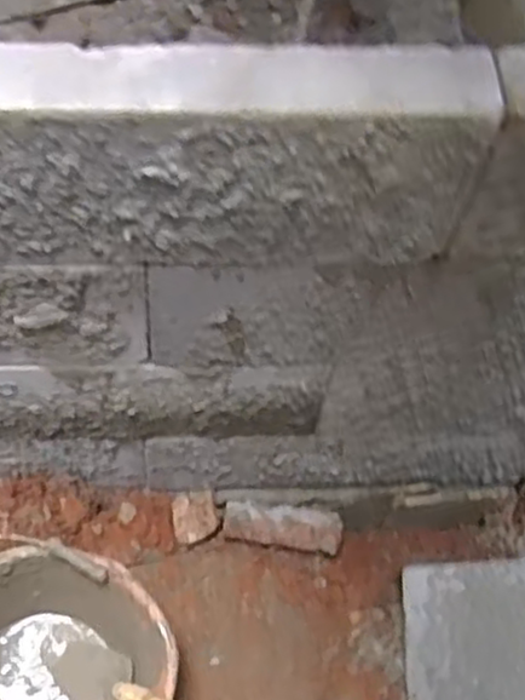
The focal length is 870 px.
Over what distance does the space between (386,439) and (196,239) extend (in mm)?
527

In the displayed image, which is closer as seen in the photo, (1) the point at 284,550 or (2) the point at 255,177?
(2) the point at 255,177

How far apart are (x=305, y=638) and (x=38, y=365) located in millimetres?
570

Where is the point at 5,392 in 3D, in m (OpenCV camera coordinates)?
(-0.318, 0.053, 1.063)

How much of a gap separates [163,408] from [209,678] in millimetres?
415

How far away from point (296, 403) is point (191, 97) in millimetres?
507

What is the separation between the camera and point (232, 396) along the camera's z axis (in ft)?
3.589

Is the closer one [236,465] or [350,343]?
[350,343]

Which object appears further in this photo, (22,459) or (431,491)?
(431,491)

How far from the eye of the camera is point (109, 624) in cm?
118.1

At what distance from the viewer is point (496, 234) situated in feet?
2.806

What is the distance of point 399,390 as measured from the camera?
3.681 ft

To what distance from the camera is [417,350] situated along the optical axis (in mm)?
1040

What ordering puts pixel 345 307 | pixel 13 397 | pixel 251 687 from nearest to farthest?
1. pixel 345 307
2. pixel 13 397
3. pixel 251 687

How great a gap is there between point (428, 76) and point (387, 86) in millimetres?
35

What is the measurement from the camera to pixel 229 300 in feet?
3.033

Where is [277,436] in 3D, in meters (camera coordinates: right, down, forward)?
(0.021, 0.121, 1.212)

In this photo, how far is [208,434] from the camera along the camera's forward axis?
3.878ft

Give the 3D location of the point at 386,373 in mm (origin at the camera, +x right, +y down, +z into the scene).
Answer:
(151, 30, 1079)

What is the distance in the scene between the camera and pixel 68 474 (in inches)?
49.96

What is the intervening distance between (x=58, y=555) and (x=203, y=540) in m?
0.310

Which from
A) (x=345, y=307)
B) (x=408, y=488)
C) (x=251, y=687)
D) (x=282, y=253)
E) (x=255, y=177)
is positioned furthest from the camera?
(x=408, y=488)

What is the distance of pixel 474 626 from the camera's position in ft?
3.709
